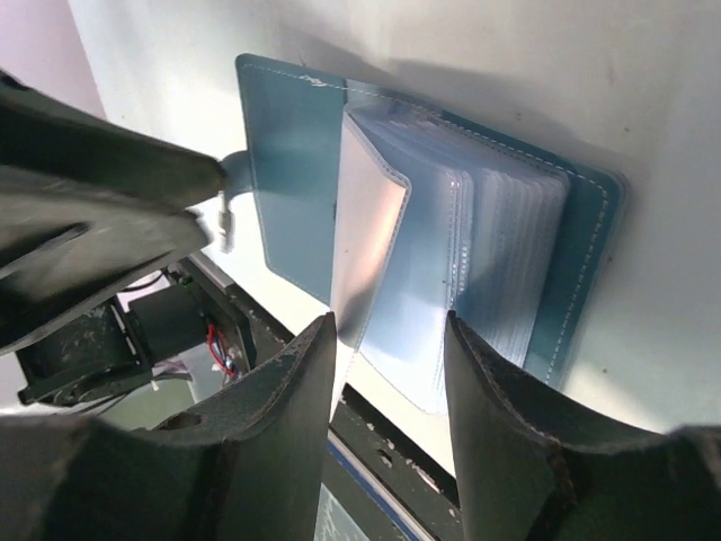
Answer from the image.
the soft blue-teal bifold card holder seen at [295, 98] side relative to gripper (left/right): Left.
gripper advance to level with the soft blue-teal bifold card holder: 3.7in.
